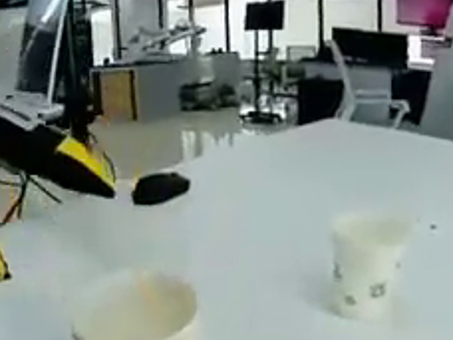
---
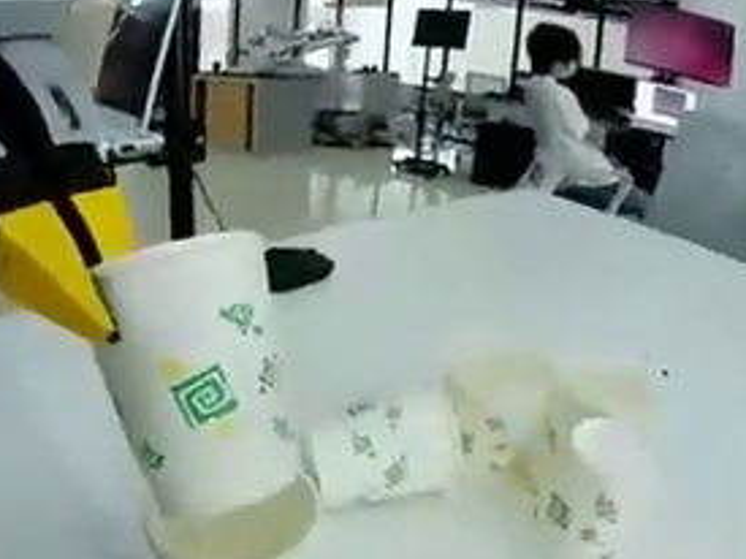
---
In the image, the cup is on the left.
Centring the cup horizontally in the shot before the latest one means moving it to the left.
